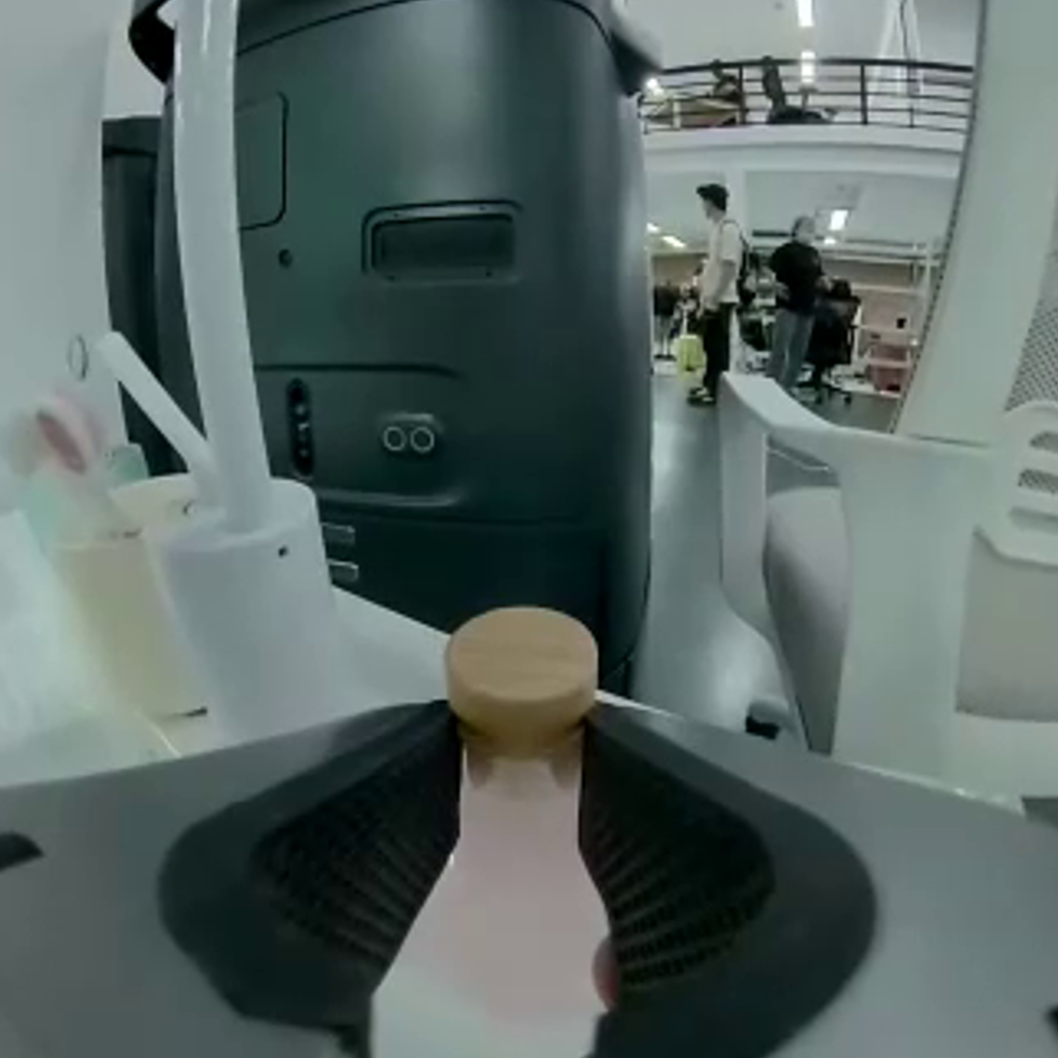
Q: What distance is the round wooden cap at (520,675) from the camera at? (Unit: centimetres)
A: It's about 10 cm away.
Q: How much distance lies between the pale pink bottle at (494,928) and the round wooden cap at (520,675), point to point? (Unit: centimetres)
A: approx 8 cm
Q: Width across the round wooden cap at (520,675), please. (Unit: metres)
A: I'd estimate 0.03 m.
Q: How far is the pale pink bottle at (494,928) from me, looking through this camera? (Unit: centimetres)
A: Close to 11 cm.
